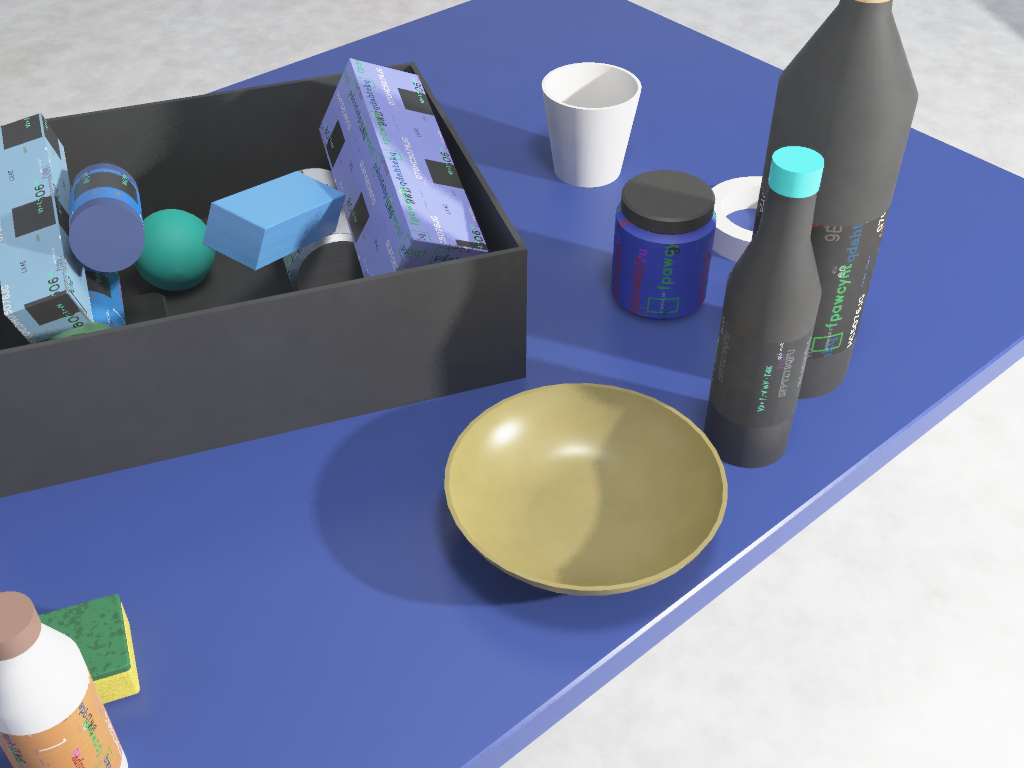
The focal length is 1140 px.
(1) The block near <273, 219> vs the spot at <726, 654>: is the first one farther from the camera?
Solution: no
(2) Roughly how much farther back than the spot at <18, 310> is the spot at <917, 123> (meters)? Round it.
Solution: 1.90
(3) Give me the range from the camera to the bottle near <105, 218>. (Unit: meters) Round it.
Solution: 0.78
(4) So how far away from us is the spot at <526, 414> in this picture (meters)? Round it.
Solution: 0.80
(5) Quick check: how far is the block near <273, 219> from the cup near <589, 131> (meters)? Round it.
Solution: 0.35
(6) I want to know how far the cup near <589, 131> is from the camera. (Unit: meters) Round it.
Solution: 1.03
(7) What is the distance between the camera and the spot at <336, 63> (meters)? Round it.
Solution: 1.26
